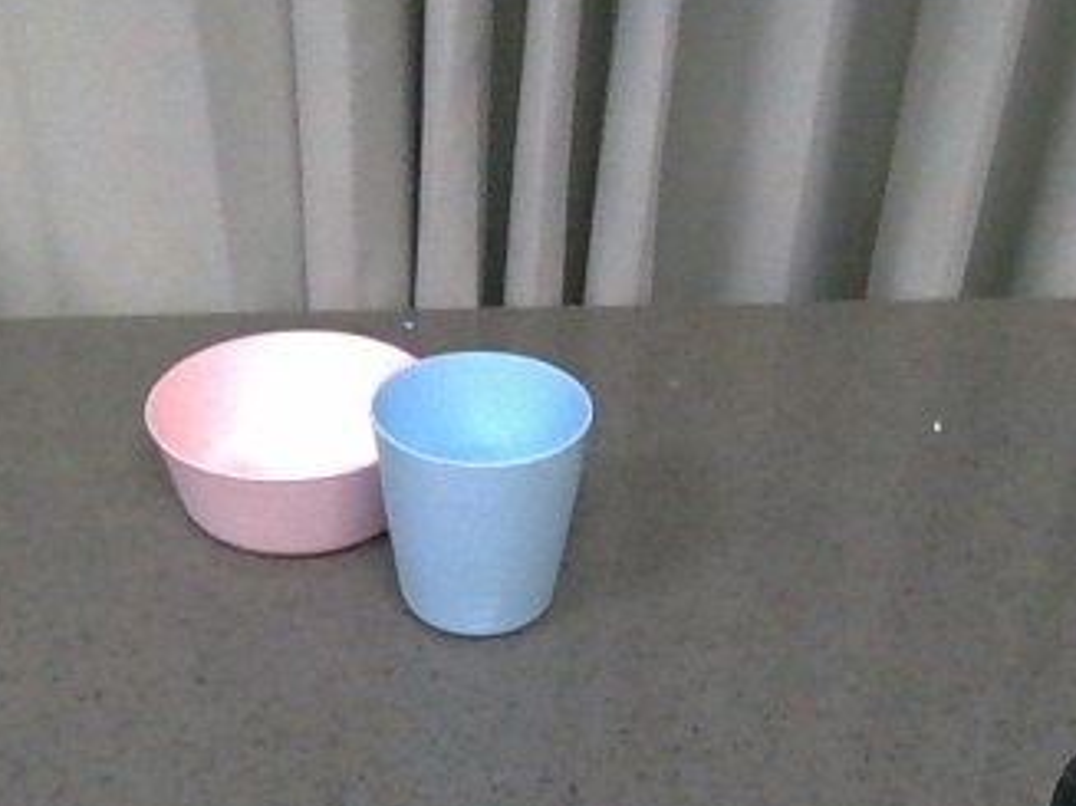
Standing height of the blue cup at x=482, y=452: 8.1 cm.
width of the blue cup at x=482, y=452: 6.6 cm.
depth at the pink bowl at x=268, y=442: 58.3 cm.
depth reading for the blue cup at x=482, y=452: 49.4 cm.
